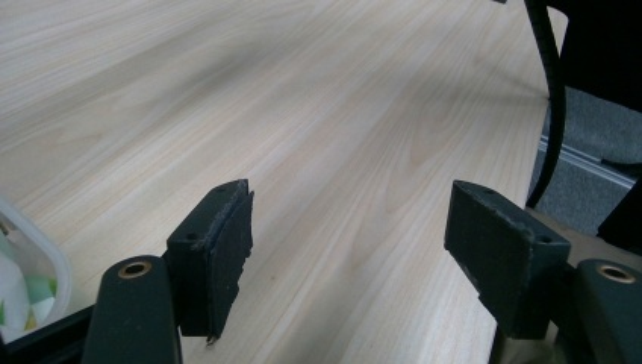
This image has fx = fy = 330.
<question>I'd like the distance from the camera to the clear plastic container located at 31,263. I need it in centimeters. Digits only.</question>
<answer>10.7</answer>
